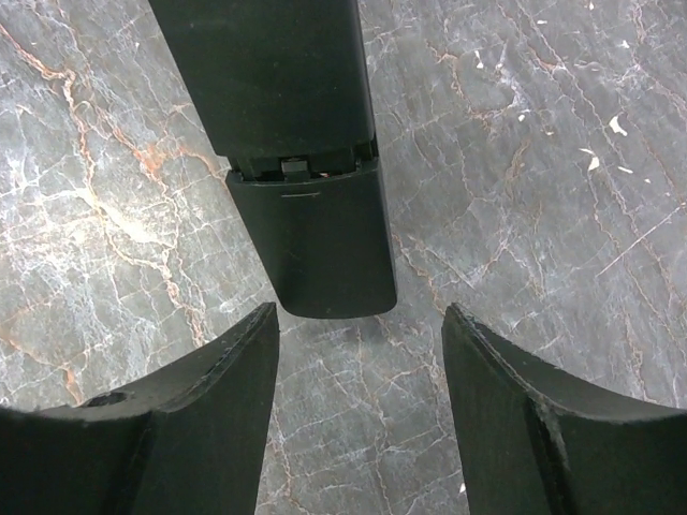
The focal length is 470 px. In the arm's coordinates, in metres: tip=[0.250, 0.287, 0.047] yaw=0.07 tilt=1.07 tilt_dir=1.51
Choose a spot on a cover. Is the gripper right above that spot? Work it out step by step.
Cover: at (326, 243)
Going straight down, the gripper lands at: (360, 311)
Error right in the picture ≈ -0.015 m
Error up in the picture ≈ 0.017 m
Picture right, in the arm's axes = (cos(yaw), sin(yaw)) = (cos(0.07), sin(0.07)) = (0.998, 0.070)
Picture up, in the arm's axes = (-sin(yaw), cos(yaw)) = (-0.070, 0.998)
Move = error right · picture right + error up · picture up = -0.015 · (0.998, 0.070) + 0.017 · (-0.070, 0.998) = (-0.016, 0.016) m
Goal = tip + move = (0.250, 0.287) + (-0.016, 0.016) = (0.234, 0.303) m
Length of the move = √((-0.016)² + 0.016²) = 0.023 m
Lined up (within 0.02 m)? 0.023 ≥ 0.02, so no
